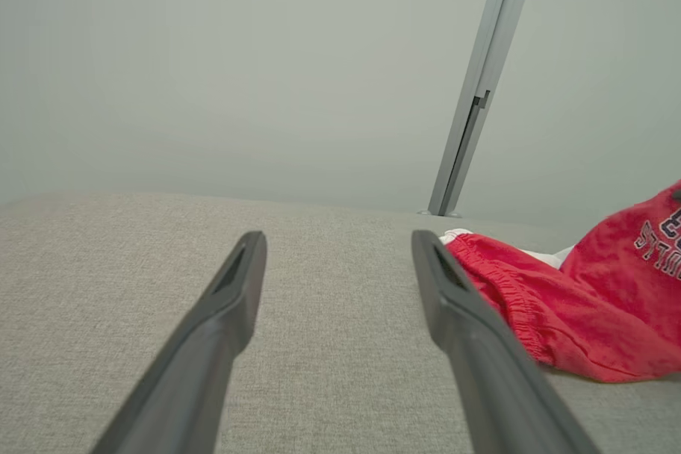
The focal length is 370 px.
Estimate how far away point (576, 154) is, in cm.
76.4
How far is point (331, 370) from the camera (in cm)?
23.3
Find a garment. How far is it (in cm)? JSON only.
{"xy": [620, 317], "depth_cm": 26.0}
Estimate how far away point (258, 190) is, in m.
0.724
